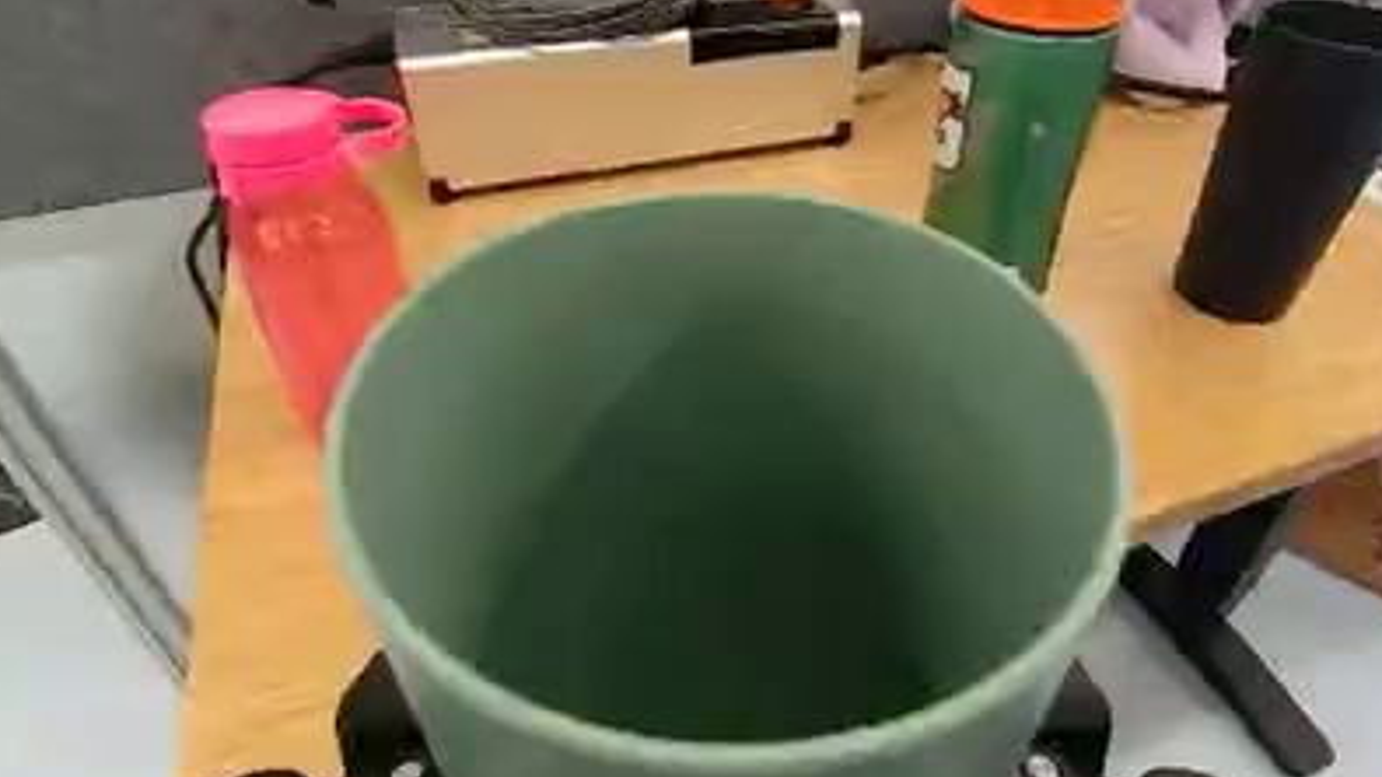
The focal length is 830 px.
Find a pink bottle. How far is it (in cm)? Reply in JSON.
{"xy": [309, 278], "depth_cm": 35.6}
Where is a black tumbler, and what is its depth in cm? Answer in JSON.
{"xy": [1299, 169], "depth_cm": 45.8}
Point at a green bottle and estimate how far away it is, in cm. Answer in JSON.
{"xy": [1009, 155], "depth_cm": 40.2}
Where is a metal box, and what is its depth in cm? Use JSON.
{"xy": [631, 106], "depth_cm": 64.7}
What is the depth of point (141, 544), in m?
0.945
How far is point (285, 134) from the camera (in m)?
0.322
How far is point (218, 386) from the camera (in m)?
0.466
